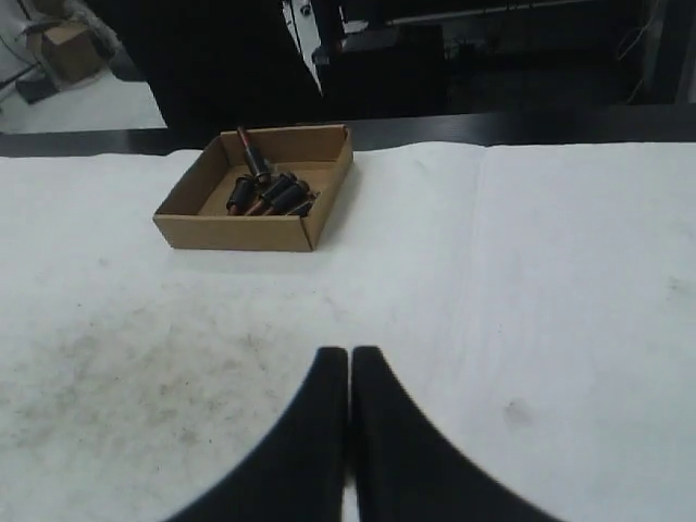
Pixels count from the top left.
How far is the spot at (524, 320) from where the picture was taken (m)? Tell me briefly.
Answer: Measured from the camera, the spot at (524, 320) is 0.363 meters away.
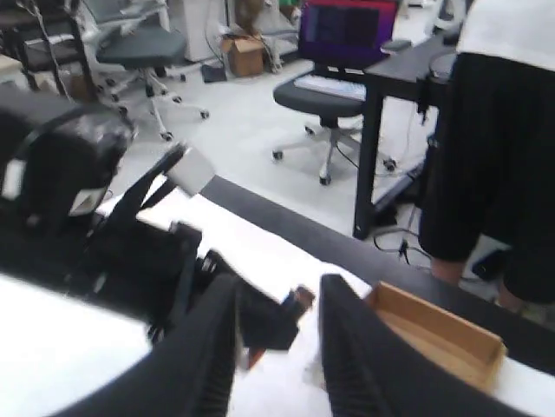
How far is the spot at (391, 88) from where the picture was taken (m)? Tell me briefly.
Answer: Measured from the camera, the spot at (391, 88) is 1.319 meters away.
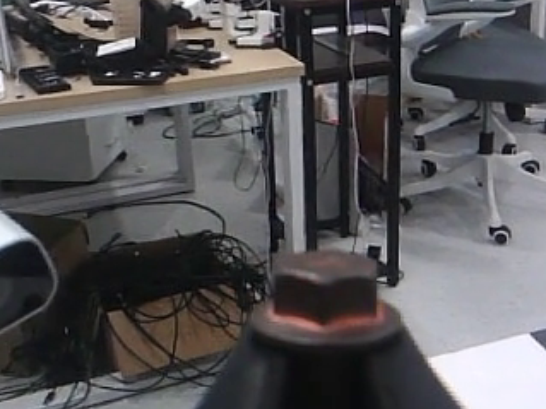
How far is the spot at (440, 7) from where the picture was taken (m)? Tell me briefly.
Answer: Measured from the camera, the spot at (440, 7) is 2.444 meters away.
